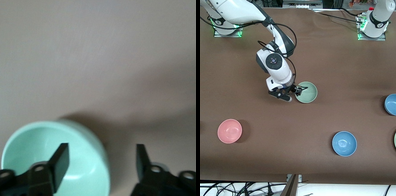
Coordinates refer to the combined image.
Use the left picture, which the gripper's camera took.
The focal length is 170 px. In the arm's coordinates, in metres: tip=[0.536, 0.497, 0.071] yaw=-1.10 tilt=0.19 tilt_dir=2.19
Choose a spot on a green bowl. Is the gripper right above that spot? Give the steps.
Green bowl: at (28, 151)
Going straight down, the gripper lands at: (116, 126)
Error right in the picture ≈ -0.115 m
Error up in the picture ≈ -0.032 m
Picture right, in the arm's axes = (cos(yaw), sin(yaw)) = (cos(-1.10), sin(-1.10)) = (0.454, -0.891)
Picture up, in the arm's axes = (-sin(yaw), cos(yaw)) = (0.891, 0.454)
Move = error right · picture right + error up · picture up = -0.115 · (0.454, -0.891) + (-0.032) · (0.891, 0.454) = (-0.081, 0.088) m
Target = tip + move = (0.536, 0.497) + (-0.081, 0.088) = (0.455, 0.585) m
Distance to move = √((-0.081)² + 0.088²) = 0.120 m
Lined up (within 0.02 m)? 0.120 ≥ 0.02, so no
